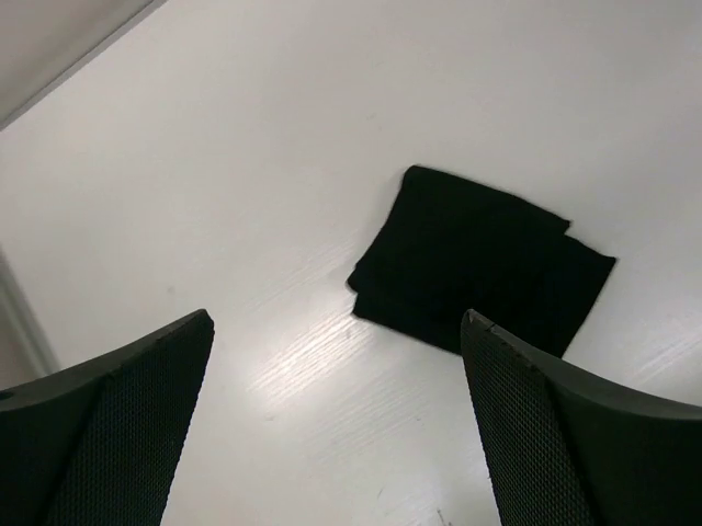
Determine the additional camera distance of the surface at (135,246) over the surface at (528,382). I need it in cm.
approx. 37.7 centimetres
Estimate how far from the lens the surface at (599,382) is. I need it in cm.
approx. 8.3 centimetres
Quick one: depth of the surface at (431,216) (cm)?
approx. 41.2 centimetres
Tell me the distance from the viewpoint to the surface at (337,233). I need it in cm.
approx. 43.2 centimetres
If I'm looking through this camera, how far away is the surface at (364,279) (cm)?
approx. 41.8 centimetres
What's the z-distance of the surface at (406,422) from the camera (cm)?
approx. 40.8 centimetres
